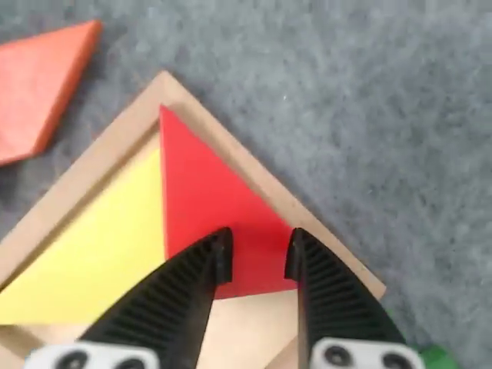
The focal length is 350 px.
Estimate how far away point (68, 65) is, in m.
0.113
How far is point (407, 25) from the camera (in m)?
0.129
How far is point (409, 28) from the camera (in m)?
0.130
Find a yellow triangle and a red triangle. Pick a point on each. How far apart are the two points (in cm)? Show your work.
Yellow triangle: at (111, 246), depth ≈ 12.6 cm
Red triangle: at (207, 197), depth ≈ 12.6 cm
Difference across the image ≈ 3.9 cm
Depth difference = 12.6 − 12.6 = 0.0 cm
Straight-line distance = √(difference across the image² + depth difference²) = √(3.9² + 0.0²) = 3.9 cm
